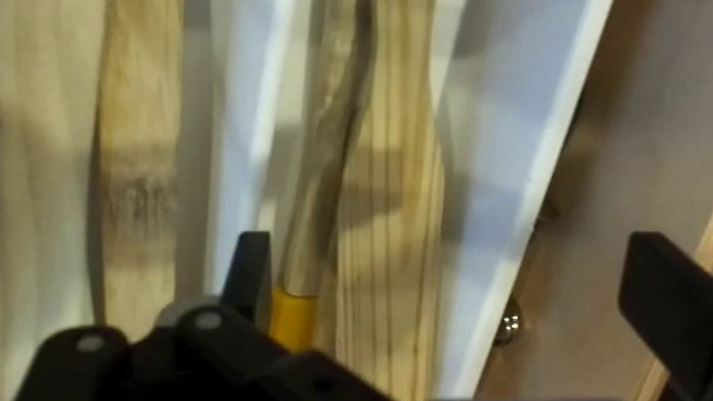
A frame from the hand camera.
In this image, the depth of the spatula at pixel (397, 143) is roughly eight inches.
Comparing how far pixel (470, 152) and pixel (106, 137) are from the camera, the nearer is pixel (106, 137).
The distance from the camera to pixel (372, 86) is eight inches.
